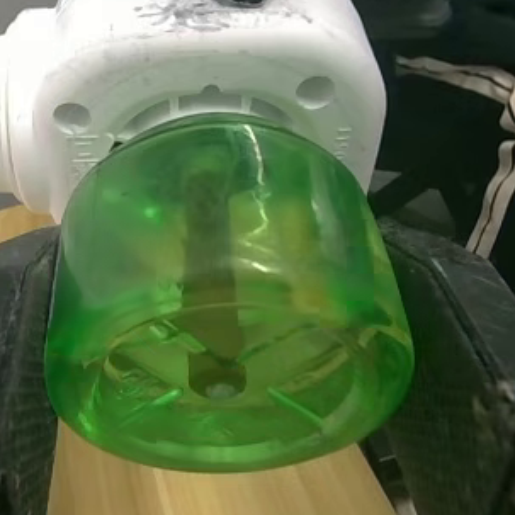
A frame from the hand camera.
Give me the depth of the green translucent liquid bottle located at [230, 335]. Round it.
7 centimeters.
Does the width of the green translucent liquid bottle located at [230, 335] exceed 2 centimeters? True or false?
True.
